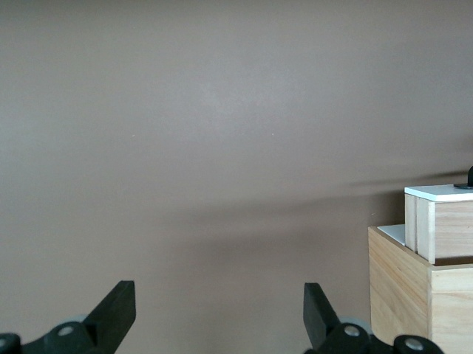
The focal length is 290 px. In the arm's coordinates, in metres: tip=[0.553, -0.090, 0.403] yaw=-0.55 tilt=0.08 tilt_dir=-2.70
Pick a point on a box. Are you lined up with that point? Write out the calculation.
Box: at (421, 298)
Spot straight below the gripper: (242, 179)
Gap right in the picture ≈ 0.261 m
Gap up in the picture ≈ -0.151 m
Picture right, in the arm's axes = (cos(yaw), sin(yaw)) = (cos(-0.55), sin(-0.55)) = (0.853, -0.523)
Picture up, in the arm's axes = (-sin(yaw), cos(yaw)) = (0.523, 0.853)
Move = gap right × picture right + gap up × picture up = 0.261 × (0.853, -0.523) + (-0.151) × (0.523, 0.853) = (0.144, -0.265) m
New position = tip + move = (0.553, -0.090) + (0.144, -0.265) = (0.697, -0.355) m
Length of the move = √(0.144² + (-0.265)²) = 0.302 m
Lined up (within 0.02 m)? 0.302 ≥ 0.02, so no
